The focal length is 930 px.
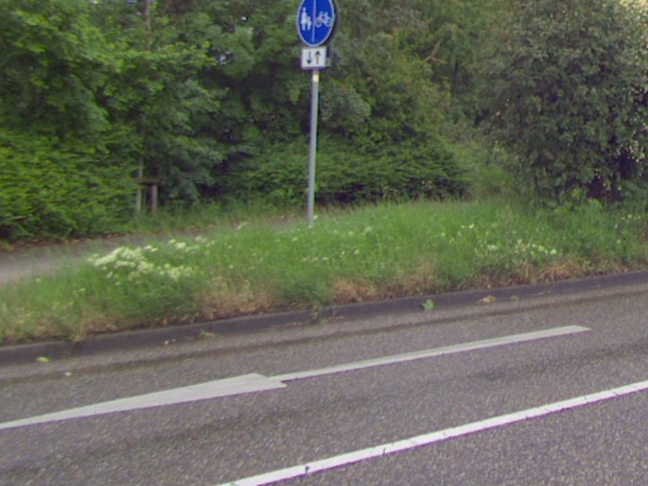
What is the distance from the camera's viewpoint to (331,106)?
61.2ft

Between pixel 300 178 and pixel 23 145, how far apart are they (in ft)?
18.8

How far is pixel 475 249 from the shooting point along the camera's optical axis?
9988 mm

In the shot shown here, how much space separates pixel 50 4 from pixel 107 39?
128 inches

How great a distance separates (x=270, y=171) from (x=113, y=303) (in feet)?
35.0

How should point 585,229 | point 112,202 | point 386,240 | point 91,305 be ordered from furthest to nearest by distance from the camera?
1. point 112,202
2. point 585,229
3. point 386,240
4. point 91,305

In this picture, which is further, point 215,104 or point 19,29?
point 215,104

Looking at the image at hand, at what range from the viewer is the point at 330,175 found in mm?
18798

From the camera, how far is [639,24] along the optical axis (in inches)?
471

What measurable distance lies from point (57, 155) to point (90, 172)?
0.80 m

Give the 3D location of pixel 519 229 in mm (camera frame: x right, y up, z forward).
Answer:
(2278, 135, 10848)

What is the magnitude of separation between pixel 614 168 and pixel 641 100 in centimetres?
104

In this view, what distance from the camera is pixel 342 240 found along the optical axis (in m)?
9.63

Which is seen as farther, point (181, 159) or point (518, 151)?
point (181, 159)

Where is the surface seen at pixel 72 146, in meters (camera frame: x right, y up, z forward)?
(-3.54, 1.39, 14.62)

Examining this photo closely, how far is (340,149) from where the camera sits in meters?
19.4

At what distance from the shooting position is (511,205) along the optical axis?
39.9ft

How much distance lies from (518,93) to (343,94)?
6.96 metres

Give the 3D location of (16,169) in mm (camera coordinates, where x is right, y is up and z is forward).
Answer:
(-4025, 1015, 13794)

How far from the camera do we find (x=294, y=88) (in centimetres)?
1869

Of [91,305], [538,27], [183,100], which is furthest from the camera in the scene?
[183,100]

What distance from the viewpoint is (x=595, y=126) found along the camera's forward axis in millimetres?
11953

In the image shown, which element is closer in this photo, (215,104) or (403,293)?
(403,293)
